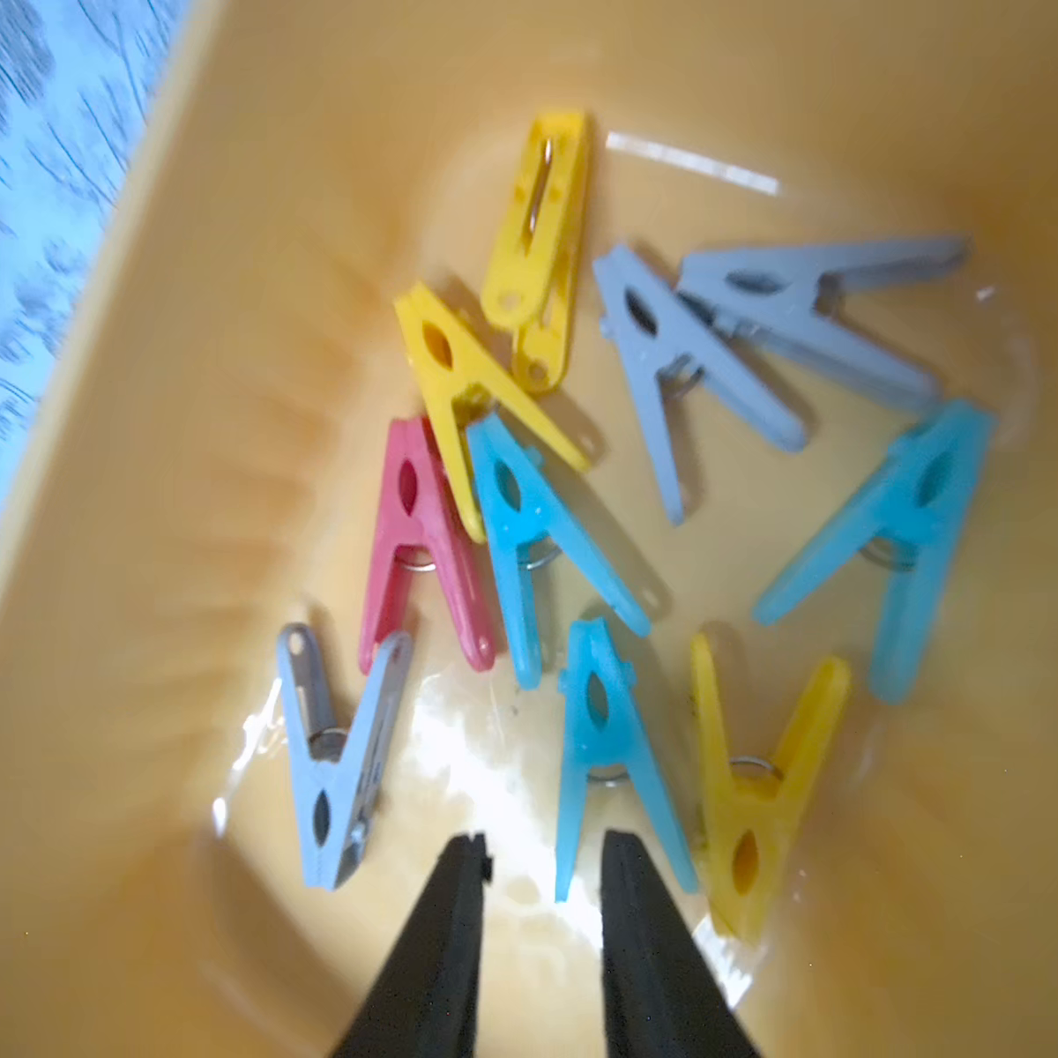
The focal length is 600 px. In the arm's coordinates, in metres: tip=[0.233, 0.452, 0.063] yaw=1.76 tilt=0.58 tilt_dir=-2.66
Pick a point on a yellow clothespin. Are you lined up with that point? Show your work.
Yellow clothespin: at (752, 806)
Going straight down, the gripper lands at: (574, 794)
Error right in the image ≈ 0.037 m
Error up in the image ≈ 0.001 m
Image right, in the arm's axes = (cos(yaw), sin(yaw)) = (cos(1.76), sin(1.76)) = (-0.188, 0.982)
Image up, in the arm's axes = (-sin(yaw), cos(yaw)) = (-0.982, -0.188)
Move = error right * image right + error up * image up = 0.037 * (-0.188, 0.982) + 0.001 * (-0.982, -0.188) = (-0.008, 0.036) m
New position = tip + move = (0.233, 0.452) + (-0.008, 0.036) = (0.225, 0.488) m
Distance to move = sqrt((-0.008)^2 + 0.036^2) = 0.037 m
Lined up (within 0.02 m)? 0.037 >= 0.02, so no
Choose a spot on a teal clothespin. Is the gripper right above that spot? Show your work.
Teal clothespin: at (605, 736)
Going straight down, the gripper lands at: (574, 794)
Error right in the image ≈ 0.008 m
Error up in the image ≈ 0.013 m
Image right, in the arm's axes = (cos(yaw), sin(yaw)) = (cos(1.76), sin(1.76)) = (-0.188, 0.982)
Image up, in the arm's axes = (-sin(yaw), cos(yaw)) = (-0.982, -0.188)
Move = error right * image right + error up * image up = 0.008 * (-0.188, 0.982) + 0.013 * (-0.982, -0.188) = (-0.014, 0.005) m
New position = tip + move = (0.233, 0.452) + (-0.014, 0.005) = (0.219, 0.457) m
Distance to move = sqrt((-0.014)^2 + 0.005^2) = 0.015 m
Lined up (within 0.02 m)? 0.015 < 0.02, so yes
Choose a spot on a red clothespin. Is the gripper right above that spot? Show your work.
Red clothespin: at (417, 516)
Going straight down, the gripper lands at: (574, 794)
Error right in the image ≈ -0.034 m
Error up in the image ≈ 0.056 m
Image right, in the arm's axes = (cos(yaw), sin(yaw)) = (cos(1.76), sin(1.76)) = (-0.188, 0.982)
Image up, in the arm's axes = (-sin(yaw), cos(yaw)) = (-0.982, -0.188)
Move = error right * image right + error up * image up = -0.034 * (-0.188, 0.982) + 0.056 * (-0.982, -0.188) = (-0.049, -0.044) m
New position = tip + move = (0.233, 0.452) + (-0.049, -0.044) = (0.184, 0.408) m
Distance to move = sqrt((-0.049)^2 + (-0.044)^2) = 0.066 m
Lined up (within 0.02 m)? 0.066 >= 0.02, so no
